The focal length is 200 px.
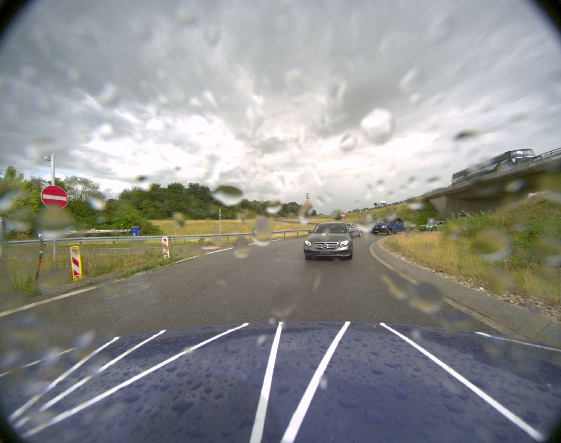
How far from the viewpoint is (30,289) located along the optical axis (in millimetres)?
4636

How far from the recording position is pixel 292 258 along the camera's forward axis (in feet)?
29.3

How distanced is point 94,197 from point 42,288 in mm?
28367

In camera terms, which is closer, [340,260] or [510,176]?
[340,260]

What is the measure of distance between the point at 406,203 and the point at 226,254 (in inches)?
2242

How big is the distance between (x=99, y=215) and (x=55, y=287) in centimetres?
2671

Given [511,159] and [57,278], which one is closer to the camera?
[57,278]

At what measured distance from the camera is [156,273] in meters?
7.29

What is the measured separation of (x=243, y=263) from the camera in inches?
317

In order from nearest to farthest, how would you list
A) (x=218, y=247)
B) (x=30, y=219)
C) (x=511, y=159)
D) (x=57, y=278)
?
(x=57, y=278), (x=218, y=247), (x=30, y=219), (x=511, y=159)

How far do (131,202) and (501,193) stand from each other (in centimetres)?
10476

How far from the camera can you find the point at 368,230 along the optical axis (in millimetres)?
25670

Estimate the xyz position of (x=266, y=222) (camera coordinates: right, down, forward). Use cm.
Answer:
(-513, -46, 6789)

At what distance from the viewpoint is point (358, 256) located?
29.3ft

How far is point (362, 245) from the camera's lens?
12.7 metres

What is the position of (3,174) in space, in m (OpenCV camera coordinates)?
(-32.56, -5.77, 23.08)

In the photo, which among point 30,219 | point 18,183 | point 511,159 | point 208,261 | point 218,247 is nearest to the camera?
point 208,261

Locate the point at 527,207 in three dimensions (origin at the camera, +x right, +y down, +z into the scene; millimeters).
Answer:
(14892, -980, 11919)

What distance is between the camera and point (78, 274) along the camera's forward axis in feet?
18.1

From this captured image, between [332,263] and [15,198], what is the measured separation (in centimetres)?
3033

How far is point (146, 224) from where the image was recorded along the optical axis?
2859 cm

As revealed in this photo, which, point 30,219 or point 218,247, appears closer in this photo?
point 218,247

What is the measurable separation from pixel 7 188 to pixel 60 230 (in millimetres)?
7273
